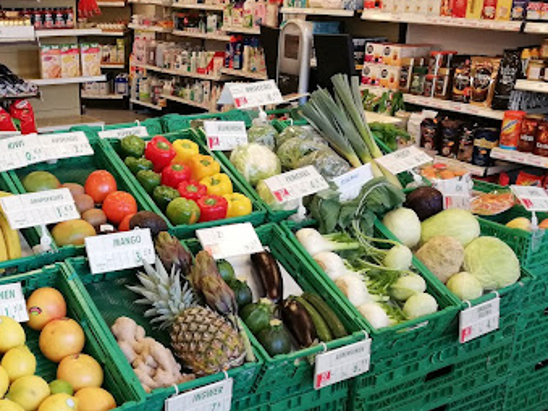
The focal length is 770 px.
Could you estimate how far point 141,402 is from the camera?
70.5 inches

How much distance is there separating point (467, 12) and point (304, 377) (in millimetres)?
4101

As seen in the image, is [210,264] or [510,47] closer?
[210,264]

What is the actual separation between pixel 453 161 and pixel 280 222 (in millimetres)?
3428

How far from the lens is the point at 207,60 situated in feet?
30.7

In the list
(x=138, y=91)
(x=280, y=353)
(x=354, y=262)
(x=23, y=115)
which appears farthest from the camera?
(x=138, y=91)

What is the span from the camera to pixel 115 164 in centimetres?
266

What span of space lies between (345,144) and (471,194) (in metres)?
0.63

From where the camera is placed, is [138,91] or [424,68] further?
[138,91]

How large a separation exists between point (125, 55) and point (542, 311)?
9.16 metres

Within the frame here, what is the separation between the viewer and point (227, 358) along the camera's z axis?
2.02m

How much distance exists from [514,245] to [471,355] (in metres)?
0.45

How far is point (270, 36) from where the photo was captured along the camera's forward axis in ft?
21.6

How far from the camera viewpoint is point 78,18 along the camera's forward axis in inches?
271

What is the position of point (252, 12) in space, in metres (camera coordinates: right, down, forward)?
(-0.24, -2.04, 8.38)

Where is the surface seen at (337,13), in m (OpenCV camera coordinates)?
(0.52, -1.62, 6.80)

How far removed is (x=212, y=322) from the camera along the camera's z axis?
208 cm

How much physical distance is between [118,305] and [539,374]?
1803 mm

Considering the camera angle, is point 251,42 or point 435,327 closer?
point 435,327

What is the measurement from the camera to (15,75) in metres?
5.48

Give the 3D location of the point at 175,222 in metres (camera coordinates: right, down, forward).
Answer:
(-0.32, 0.06, 2.50)

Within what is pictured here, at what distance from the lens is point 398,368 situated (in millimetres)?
2480

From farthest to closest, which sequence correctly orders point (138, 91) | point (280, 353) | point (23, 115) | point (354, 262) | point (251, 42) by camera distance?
point (138, 91) > point (251, 42) > point (23, 115) > point (354, 262) > point (280, 353)
